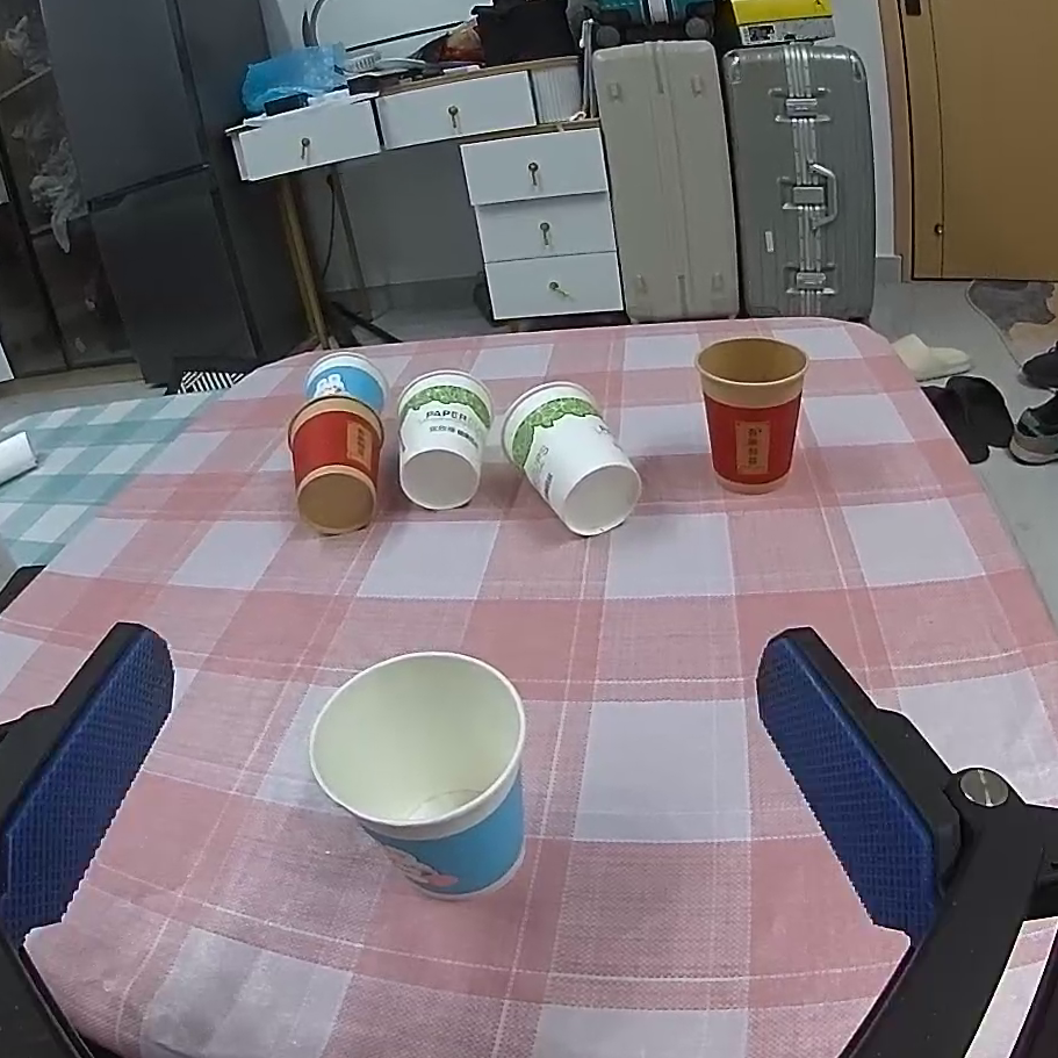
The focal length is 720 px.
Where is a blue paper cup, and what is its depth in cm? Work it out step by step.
Pixel: (338, 372)
Opposite edges: (310, 370), (386, 389)
Apparent span = √((386 - 310)² + (389 - 370)²) = 78 px
Physical span ≈ 6.5 cm
Depth = focal length · physical span / apparent span = 720 · 6.5 / 78 = 60.0 cm
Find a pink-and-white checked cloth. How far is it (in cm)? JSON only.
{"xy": [679, 958], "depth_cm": 19.8}
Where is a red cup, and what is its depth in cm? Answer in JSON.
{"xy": [777, 376], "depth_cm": 43.1}
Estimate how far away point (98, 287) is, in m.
2.263
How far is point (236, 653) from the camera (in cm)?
39.3
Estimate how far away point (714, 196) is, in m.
1.561
